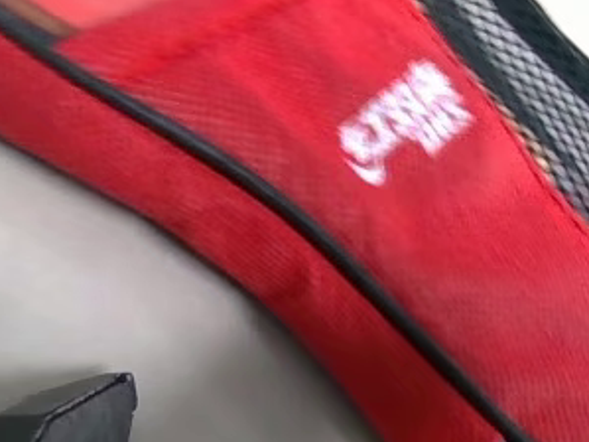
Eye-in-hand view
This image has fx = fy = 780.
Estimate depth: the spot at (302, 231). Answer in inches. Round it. approx. 5 inches
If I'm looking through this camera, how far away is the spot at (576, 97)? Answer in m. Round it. approx. 0.19 metres
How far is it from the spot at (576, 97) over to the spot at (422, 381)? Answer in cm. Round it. approx. 10 centimetres
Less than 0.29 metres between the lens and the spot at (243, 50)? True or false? true
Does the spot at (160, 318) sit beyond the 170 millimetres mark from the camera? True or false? false
